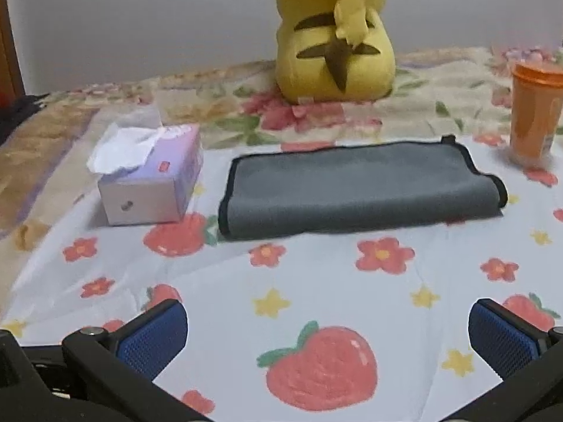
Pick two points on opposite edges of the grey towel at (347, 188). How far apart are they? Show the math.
Physical size ≈ 29.9 cm
Edges: (221, 201), (494, 175)
Size in the image = √((494 − 221)² + (201 − 175)²) = 274 px
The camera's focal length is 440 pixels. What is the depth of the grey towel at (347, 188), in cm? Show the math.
Depth = focal length × physical size / size in the image = 440 × 29.9 / 274 = 48.0 cm
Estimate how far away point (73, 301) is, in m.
0.344
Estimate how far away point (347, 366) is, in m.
0.297
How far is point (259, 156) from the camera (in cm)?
58.1
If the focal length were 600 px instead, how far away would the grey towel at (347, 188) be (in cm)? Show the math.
Depth = focal length × physical size / size in the image = 600 × 29.9 / 274 = 65.5 cm
